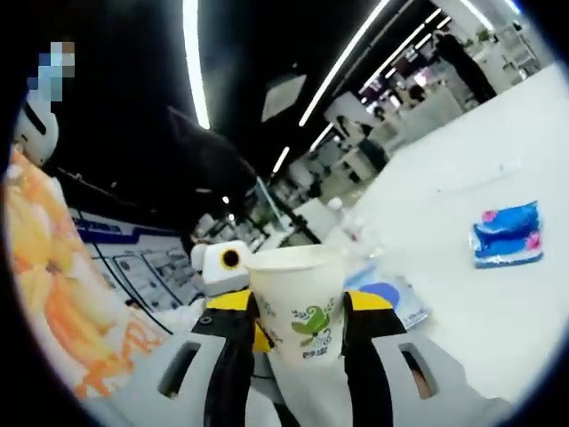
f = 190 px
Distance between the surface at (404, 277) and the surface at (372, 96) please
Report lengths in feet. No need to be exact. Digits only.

13

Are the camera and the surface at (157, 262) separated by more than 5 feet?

yes

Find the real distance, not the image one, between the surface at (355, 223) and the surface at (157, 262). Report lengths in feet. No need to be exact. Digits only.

12

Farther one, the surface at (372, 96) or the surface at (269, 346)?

surface at (372, 96)

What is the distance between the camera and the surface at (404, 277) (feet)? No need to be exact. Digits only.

1

